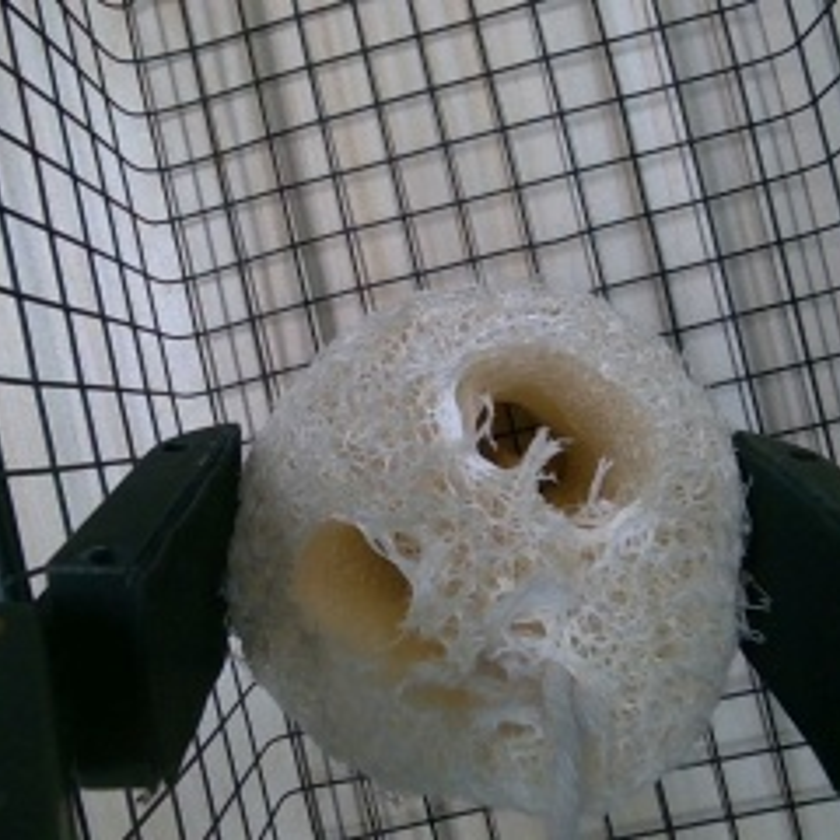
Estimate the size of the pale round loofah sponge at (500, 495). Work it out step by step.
Actual size: about 5.4 cm
Edge pixels: (451, 791), (534, 291)
Size in pixels = sqrt((534 - 451)^2 + (791 - 291)^2) = 507 px
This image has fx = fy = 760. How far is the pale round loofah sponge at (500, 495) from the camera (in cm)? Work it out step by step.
Depth = focal length * actual size / size in pixels = 760 * 5.4 / 507 = 8.1 cm
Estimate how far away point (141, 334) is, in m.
0.175
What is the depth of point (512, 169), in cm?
16.7
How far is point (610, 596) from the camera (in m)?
0.077
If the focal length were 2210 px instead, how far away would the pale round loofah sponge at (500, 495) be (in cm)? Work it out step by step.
Depth = focal length * actual size / size in pixels = 2210 * 5.4 / 507 = 23.5 cm
